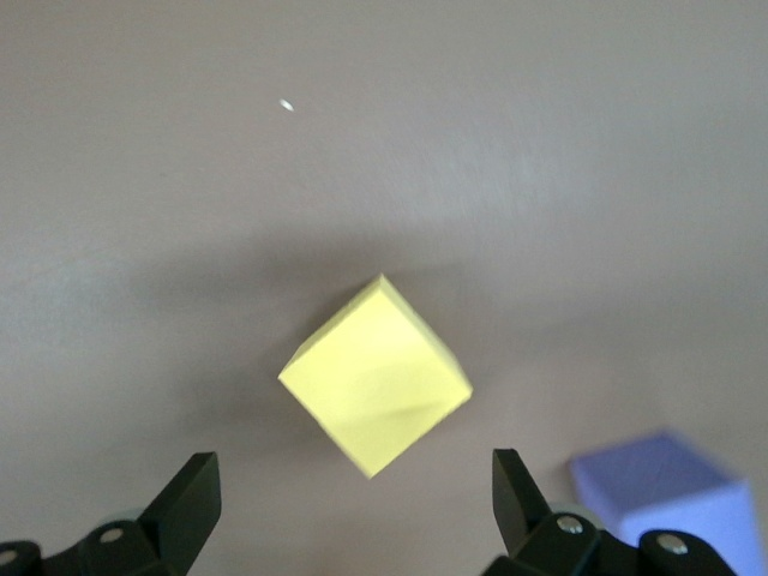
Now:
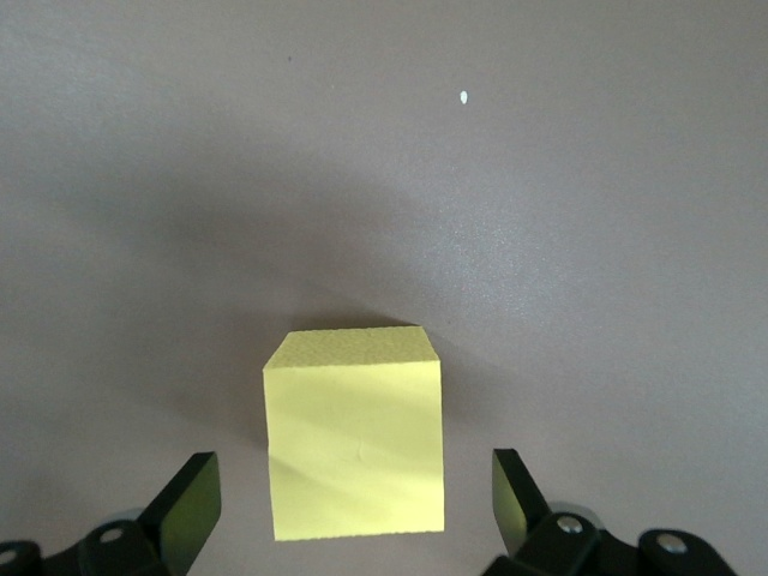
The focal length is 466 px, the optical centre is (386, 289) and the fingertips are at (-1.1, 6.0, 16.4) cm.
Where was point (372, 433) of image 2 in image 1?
[377, 368]
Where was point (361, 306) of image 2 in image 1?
[334, 291]
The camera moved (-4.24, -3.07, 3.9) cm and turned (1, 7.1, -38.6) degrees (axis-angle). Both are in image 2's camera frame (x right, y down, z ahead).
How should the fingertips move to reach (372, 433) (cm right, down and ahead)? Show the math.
Same point in image 1: (377, 368)
Lens distortion: small
Without the rotation = (377, 368) rotated by (-1, -7.1, 38.6) degrees = (272, 335)
Shift in x = 272 - 372 = -100 px
Pixels from centre = 272 - 386 = -114 px
Depth = (focal length · move right - pixels from centre · move ahead) / shift = (466 · (-4.24) - (-114) · 3.9) / (-100) = (-1975.84 - (-444.6)) / (-100) = -1531.24 / (-100) = 15.3 cm
Right of the camera = (x - centre x) · depth / focal length = (372 - 386) · 15.3 / 466 = -0.5 cm
Down from the camera = (y - centre y) · depth / focal length = (433 - 289) · 15.3 / 466 = 4.7 cm
From the fingertips = (right, down, depth) - fingertips = (-0.5, 4.7, 15.3) - (-1.1, 6.0, 16.4) = (0.6, -1.3, -1.1) cm
Between the fingers? maybe
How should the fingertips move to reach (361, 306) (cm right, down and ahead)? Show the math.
Same point in image 1: (334, 291)
Lens distortion: small
Without the rotation = (334, 291) rotated by (-1, -7.1, 38.6) degrees = (287, 246)
Shift in x = 287 - 361 = -74 px
Pixels from centre = 287 - 386 = -99 px
Depth = (focal length · move right - pixels from centre · move ahead) / shift = (466 · (-4.24) - (-99) · 3.9) / (-74) = (-1975.84 - (-386.1)) / (-74) = -1589.74 / (-74) = 21.5 cm
Right of the camera = (x - centre x) · depth / focal length = (361 - 386) · 21.5 / 466 = -1.2 cm
Down from the camera = (y - centre y) · depth / focal length = (306 - 289) · 21.5 / 466 = 0.8 cm
From the fingertips = (right, down, depth) - fingertips = (-1.2, 0.8, 21.5) - (-1.1, 6.0, 16.4) = (-0.1, -5.2, 5.1) cm
Between the fingers? no
